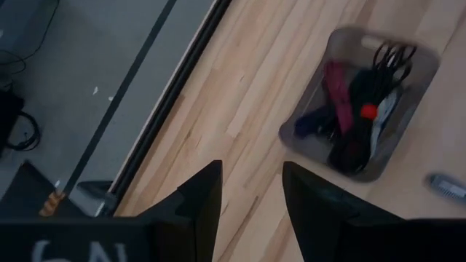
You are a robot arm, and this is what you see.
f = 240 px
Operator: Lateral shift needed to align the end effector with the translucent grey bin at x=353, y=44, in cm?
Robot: 16.8 cm to the right
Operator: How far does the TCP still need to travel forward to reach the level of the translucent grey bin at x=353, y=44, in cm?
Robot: roughly 28.3 cm
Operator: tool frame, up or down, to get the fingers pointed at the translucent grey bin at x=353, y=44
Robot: up
